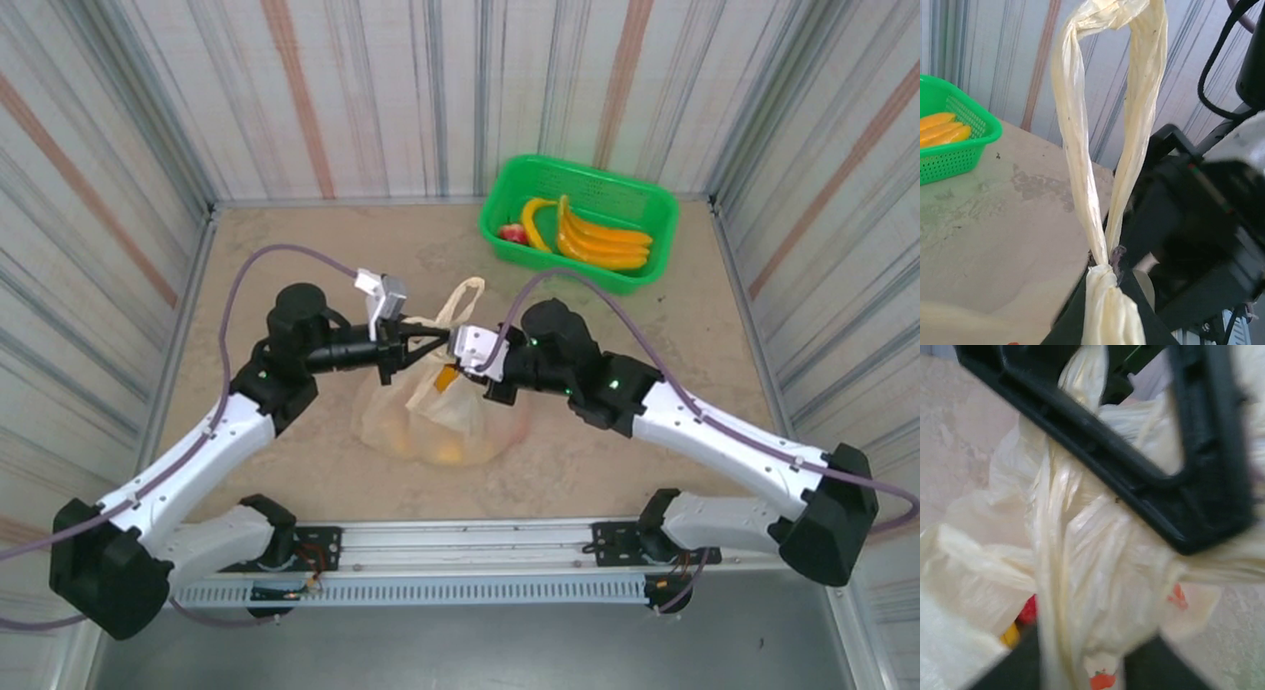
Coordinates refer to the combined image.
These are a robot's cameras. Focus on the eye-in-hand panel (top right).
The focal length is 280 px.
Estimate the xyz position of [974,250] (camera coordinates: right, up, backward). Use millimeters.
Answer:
(-175, -116, -422)

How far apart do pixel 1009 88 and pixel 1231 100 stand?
0.576m

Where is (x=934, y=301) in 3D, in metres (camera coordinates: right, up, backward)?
(-0.194, -0.158, -0.349)

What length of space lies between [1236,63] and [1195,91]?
10.2 centimetres

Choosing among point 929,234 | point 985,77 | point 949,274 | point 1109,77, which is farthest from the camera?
point 985,77

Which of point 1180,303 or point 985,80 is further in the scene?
point 985,80

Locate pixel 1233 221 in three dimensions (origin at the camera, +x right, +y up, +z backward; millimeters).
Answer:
(64, -22, -125)

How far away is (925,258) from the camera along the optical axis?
38.9 centimetres

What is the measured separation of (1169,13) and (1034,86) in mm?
379

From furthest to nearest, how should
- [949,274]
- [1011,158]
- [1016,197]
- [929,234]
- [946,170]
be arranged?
[1011,158], [1016,197], [946,170], [929,234], [949,274]

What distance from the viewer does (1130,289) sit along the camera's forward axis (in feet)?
0.247

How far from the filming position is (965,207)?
481mm

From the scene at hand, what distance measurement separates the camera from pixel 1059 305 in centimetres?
39.6

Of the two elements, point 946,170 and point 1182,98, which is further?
point 1182,98

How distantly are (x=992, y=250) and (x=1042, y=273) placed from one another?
0.274 feet

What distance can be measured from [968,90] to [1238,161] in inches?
34.21

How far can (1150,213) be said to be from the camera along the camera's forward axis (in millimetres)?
126

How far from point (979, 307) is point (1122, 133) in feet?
1.731

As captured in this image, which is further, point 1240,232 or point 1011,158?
point 1011,158

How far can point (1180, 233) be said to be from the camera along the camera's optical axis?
0.440ft

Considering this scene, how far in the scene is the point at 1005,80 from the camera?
77.1 cm

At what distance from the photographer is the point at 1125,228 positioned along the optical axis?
12.4 cm

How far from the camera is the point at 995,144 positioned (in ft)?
2.152
